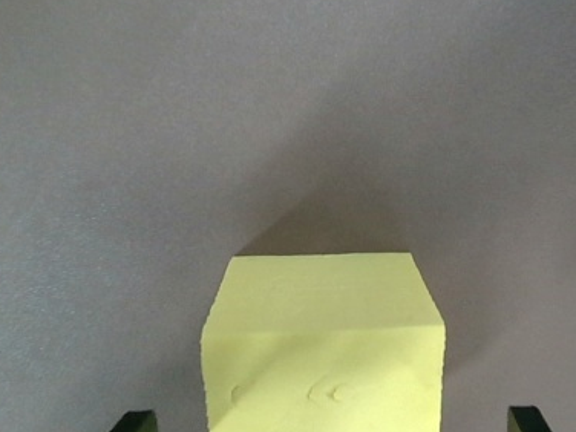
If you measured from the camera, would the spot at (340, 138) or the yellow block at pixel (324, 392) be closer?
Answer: yellow block at pixel (324, 392)
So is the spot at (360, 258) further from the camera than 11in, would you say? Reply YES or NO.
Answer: NO
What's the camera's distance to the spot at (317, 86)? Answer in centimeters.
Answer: 19.3
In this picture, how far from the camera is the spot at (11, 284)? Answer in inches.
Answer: 8.4
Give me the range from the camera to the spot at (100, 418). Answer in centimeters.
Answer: 22.3
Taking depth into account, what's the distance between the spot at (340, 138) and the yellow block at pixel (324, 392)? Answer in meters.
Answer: 0.084
